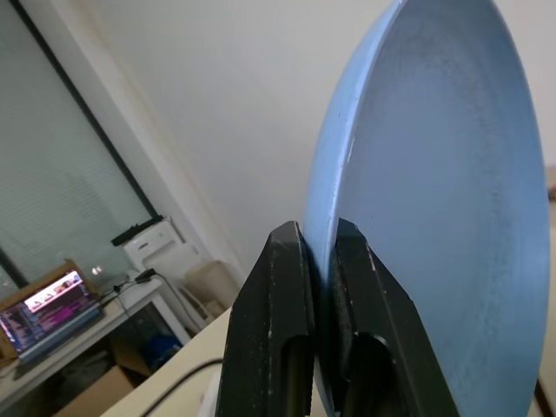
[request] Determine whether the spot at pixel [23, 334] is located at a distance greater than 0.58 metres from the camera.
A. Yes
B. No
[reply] A.
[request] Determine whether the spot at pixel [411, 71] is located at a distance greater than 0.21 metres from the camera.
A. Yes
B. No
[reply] B.
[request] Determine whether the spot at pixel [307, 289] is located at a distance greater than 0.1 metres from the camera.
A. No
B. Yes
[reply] A.
